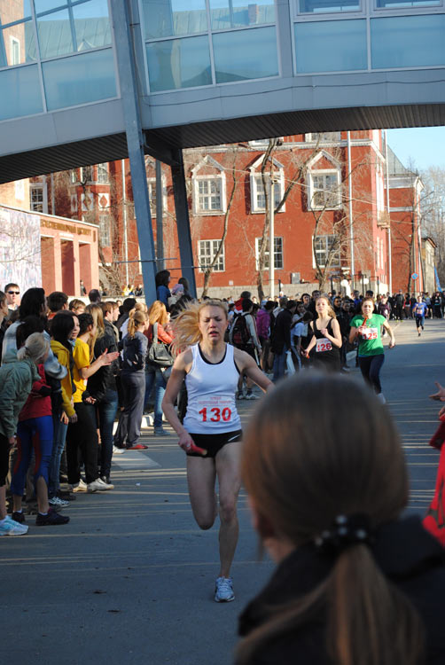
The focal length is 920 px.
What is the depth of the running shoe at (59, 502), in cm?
944.5
